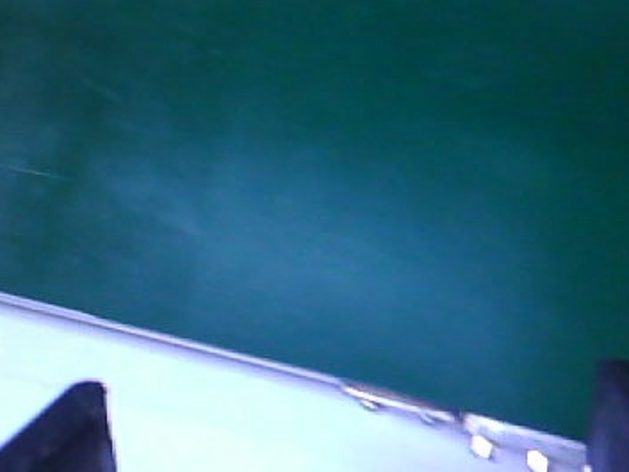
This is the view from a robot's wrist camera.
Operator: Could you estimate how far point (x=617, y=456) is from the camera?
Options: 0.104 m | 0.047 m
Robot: 0.104 m
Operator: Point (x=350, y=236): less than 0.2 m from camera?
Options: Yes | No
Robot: No
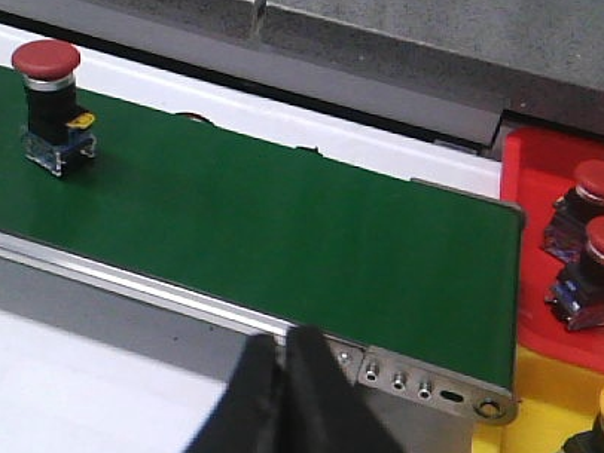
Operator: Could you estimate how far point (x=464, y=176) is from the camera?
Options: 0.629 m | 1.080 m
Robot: 0.629 m
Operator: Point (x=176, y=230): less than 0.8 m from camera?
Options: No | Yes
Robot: Yes
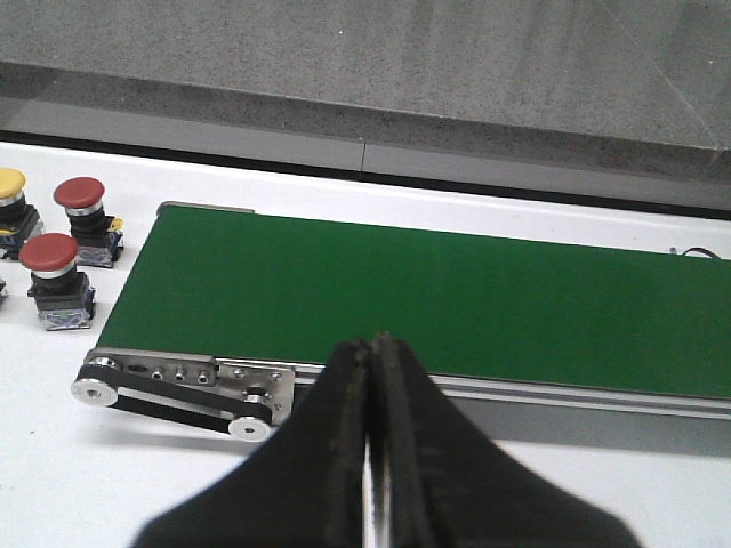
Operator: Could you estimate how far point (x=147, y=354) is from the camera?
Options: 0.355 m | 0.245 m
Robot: 0.355 m
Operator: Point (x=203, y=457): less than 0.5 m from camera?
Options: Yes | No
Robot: Yes
